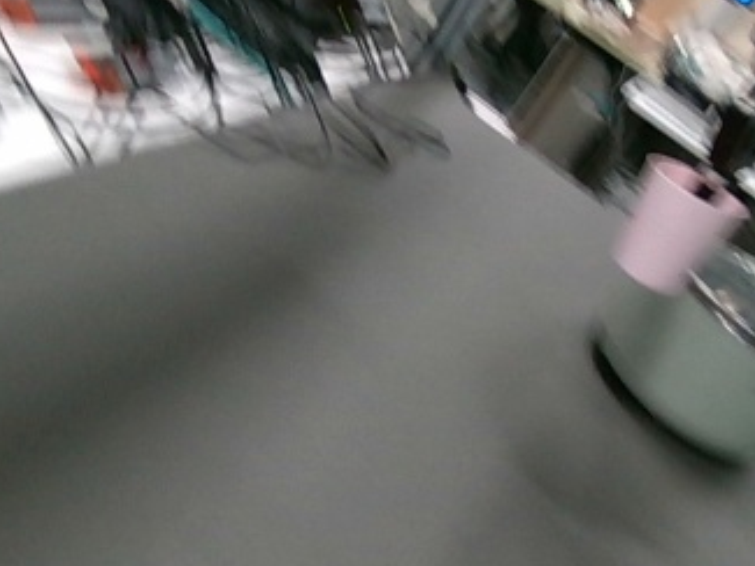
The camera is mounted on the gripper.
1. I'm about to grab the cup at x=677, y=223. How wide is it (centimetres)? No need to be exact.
About 6 centimetres.
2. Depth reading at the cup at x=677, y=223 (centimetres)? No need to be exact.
About 65 centimetres.
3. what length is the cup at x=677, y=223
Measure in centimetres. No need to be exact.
About 9 centimetres.
